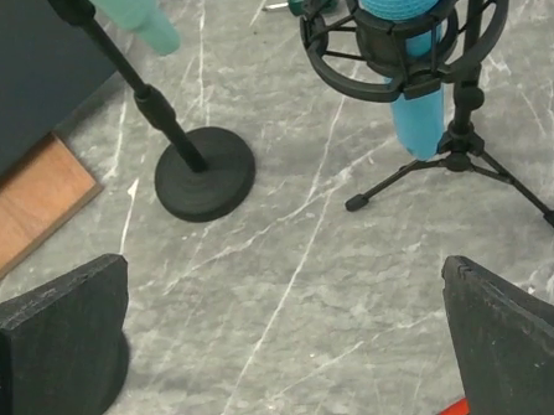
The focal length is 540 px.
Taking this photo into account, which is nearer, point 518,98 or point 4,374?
point 4,374

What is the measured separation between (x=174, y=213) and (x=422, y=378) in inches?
11.52

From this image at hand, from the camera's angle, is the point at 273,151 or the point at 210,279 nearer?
the point at 210,279

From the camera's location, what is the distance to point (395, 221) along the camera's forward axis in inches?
20.26

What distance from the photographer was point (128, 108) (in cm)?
65.3

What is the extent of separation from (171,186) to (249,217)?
92mm

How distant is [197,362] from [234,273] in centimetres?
8.9

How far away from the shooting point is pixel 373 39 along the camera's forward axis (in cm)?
24.2

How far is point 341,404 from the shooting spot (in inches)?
18.03

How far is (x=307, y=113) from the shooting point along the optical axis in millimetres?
590

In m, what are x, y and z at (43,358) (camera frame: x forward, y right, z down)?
(0.105, -0.044, 0.029)

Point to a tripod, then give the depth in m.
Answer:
(459, 149), 0.464 m

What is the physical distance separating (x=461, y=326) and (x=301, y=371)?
1.209 ft

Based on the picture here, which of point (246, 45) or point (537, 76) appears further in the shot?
point (246, 45)

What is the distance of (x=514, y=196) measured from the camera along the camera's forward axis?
1.631 ft

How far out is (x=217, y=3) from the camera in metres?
0.695

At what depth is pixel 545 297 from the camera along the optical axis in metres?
0.454

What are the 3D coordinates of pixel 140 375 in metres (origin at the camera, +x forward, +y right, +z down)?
(0.511, -0.127, 0.157)
